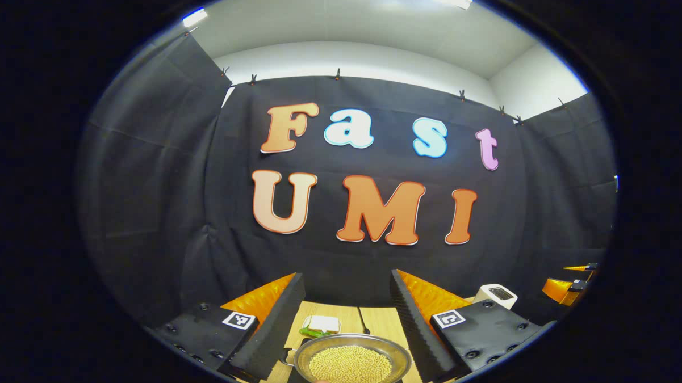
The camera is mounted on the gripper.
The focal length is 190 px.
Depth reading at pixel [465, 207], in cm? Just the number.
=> 68.3
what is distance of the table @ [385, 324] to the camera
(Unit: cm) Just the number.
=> 54.1
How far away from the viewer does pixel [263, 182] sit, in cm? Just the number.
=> 76.0
